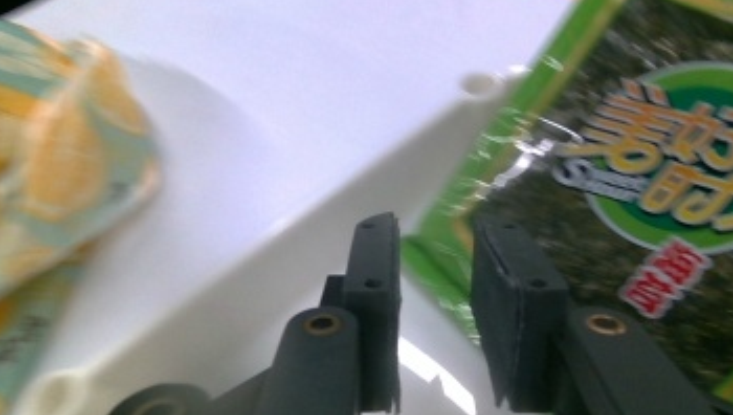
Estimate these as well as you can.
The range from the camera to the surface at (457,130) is 165 mm.
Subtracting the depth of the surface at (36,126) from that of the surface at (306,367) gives -110 mm.
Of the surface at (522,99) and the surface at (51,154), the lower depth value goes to the surface at (522,99).
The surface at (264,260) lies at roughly 144 mm from the camera.
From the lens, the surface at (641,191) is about 118 mm away.
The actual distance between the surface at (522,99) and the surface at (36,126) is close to 171 mm.
